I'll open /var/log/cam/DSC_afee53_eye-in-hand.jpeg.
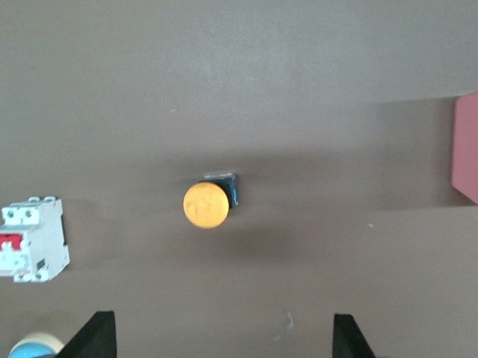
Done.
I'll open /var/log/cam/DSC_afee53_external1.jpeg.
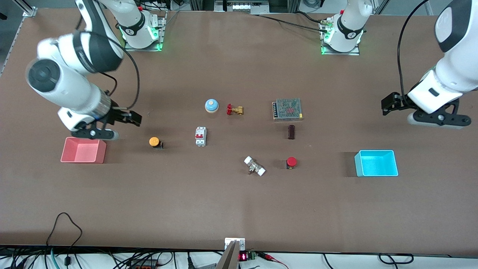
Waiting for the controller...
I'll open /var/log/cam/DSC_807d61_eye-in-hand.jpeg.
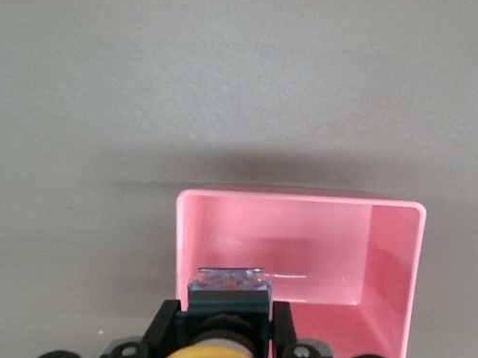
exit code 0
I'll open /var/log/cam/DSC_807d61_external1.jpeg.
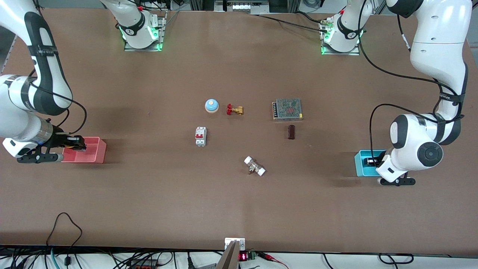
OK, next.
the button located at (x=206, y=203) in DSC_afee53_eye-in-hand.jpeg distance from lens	31.2 cm.
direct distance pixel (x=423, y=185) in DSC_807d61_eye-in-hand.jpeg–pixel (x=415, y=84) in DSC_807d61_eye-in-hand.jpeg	7.7 cm.
